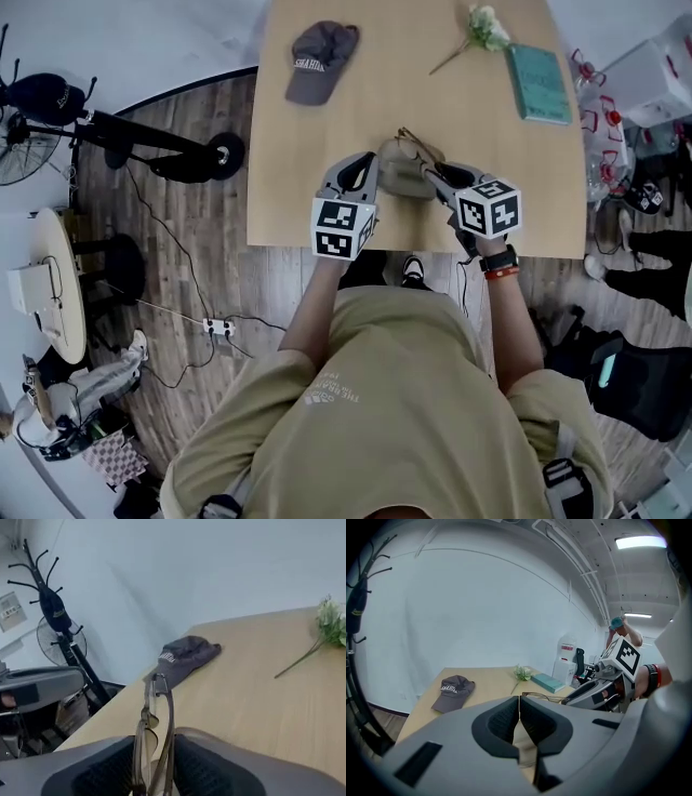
**Determine the distance from the spot at (x=278, y=752) to the spot at (x=94, y=648).
1: 5.05 metres
2: 1.20 metres
3: 2.46 metres**
3: 2.46 metres

**Depth of the spot at (x=278, y=752) from the viewer?
1: 1.04 metres
2: 0.23 metres
3: 0.48 metres
4: 0.11 metres**
2: 0.23 metres

**Is the spot at (x=254, y=611) nearer than 1.5 metres to the camera or not?
1: Yes
2: No**
1: Yes

**I want to know how far the spot at (x=94, y=648) is from the camera.
1: 1.16 metres
2: 2.24 metres**
2: 2.24 metres

**The spot at (x=69, y=545) and the spot at (x=228, y=601): which one is nearer to the camera?
1: the spot at (x=69, y=545)
2: the spot at (x=228, y=601)**
2: the spot at (x=228, y=601)

**What distance separates the spot at (x=150, y=607) from the camera?
1: 0.69 metres
2: 0.37 metres
3: 1.28 metres**
3: 1.28 metres

**In this photo, does the spot at (x=90, y=575) lie less than 2 metres from the point the shot was taken from?
1: Yes
2: No**
1: Yes

